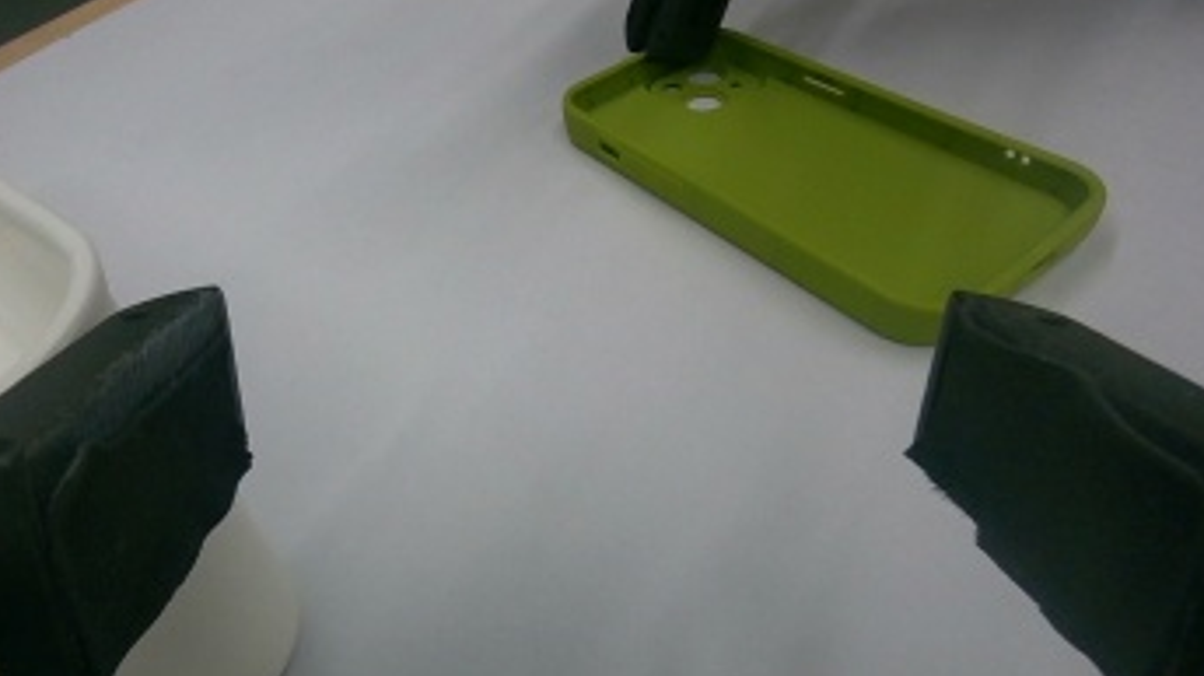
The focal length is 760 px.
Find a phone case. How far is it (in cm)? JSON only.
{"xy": [890, 204], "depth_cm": 22.5}
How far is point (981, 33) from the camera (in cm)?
28.5
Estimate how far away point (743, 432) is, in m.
0.180
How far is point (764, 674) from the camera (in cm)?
14.3
